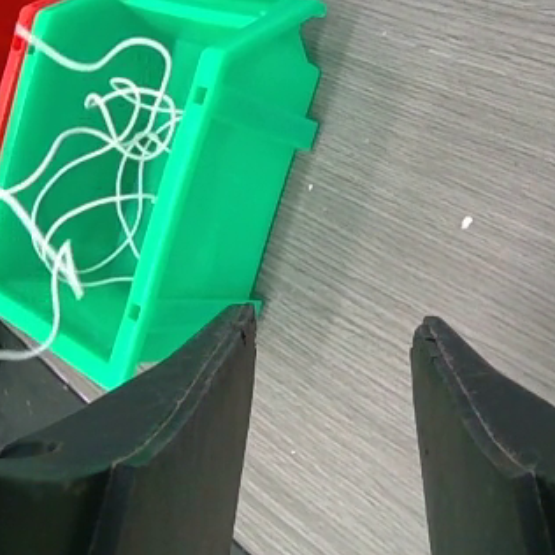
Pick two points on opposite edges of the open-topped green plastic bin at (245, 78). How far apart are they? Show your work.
Real span ~ 13.0 cm
Opposite edges: (1, 161), (277, 201)
Span in the image = sqrt((277 - 1)**2 + (201 - 161)**2) = 279 px
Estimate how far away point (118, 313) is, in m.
0.335
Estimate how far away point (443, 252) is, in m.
0.289
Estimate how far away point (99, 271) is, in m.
0.370
